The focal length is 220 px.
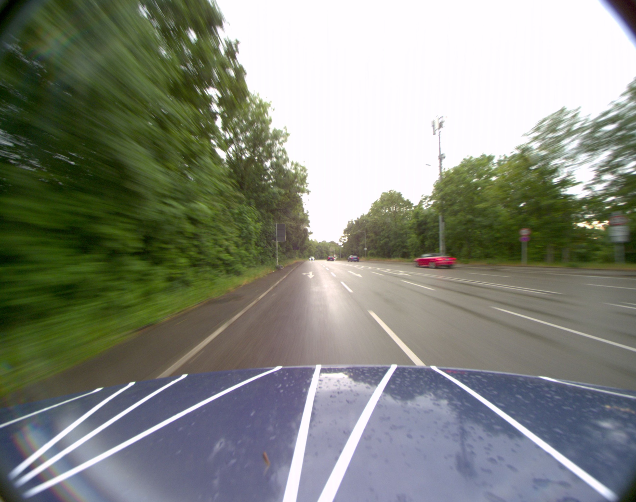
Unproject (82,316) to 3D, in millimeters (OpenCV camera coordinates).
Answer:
(-4216, 1127, 3973)

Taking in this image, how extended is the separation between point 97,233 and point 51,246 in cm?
68

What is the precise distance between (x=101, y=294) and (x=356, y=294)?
282 inches

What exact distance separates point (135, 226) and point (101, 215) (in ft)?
4.42

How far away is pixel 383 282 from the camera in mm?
11830

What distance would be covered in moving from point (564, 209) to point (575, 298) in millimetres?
14071

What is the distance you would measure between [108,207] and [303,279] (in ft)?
35.0

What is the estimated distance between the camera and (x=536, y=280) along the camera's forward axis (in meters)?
11.0

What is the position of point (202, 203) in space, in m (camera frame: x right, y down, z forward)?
(-4.35, -1.85, 8.29)

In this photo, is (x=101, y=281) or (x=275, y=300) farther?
(x=275, y=300)

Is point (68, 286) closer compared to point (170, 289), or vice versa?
point (68, 286)

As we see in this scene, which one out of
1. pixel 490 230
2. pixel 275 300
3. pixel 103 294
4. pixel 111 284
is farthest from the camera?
pixel 490 230

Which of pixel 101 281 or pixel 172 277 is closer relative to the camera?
pixel 101 281

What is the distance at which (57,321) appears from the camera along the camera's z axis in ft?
13.5

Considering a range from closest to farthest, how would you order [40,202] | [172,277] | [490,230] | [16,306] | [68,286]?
[16,306] < [40,202] < [68,286] < [172,277] < [490,230]

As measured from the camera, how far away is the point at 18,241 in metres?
3.22

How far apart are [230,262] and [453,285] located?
10410 mm

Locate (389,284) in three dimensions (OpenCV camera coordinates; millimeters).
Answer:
(3458, 1511, 10944)

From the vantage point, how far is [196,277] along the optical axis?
7.94 m

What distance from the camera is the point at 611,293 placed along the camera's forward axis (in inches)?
295

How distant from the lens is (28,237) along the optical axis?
3.39 m

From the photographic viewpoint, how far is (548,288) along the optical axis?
856cm

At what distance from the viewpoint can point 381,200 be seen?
2048 inches
